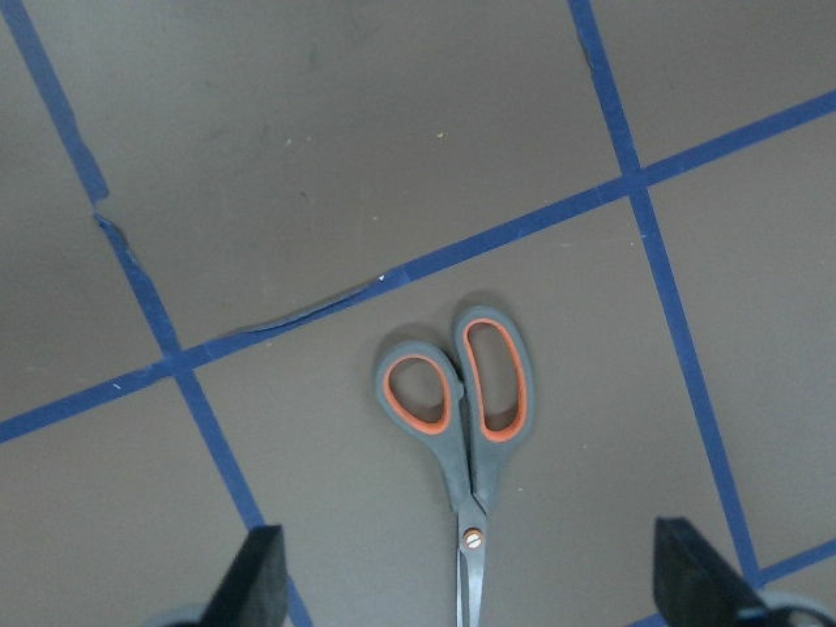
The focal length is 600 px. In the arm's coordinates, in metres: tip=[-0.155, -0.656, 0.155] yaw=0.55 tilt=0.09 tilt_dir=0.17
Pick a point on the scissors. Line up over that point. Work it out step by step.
Scissors: at (472, 451)
Where the gripper would land: (421, 392)
Error right in the picture ≈ 0.024 m
Error up in the picture ≈ -0.029 m
Picture right, in the arm's axes = (cos(yaw), sin(yaw)) = (cos(0.55), sin(0.55)) = (0.853, 0.523)
Picture up, in the arm's axes = (-sin(yaw), cos(yaw)) = (-0.523, 0.853)
Move = error right × picture right + error up × picture up = 0.024 × (0.853, 0.523) + (-0.029) × (-0.523, 0.853) = (0.036, -0.012) m
Goal = tip + move = (-0.155, -0.656) + (0.036, -0.012) = (-0.119, -0.668) m
Length of the move = √(0.036² + (-0.012)²) = 0.038 m
Lined up to begin with (within 0.02 m)? 0.038 ≥ 0.02, so no
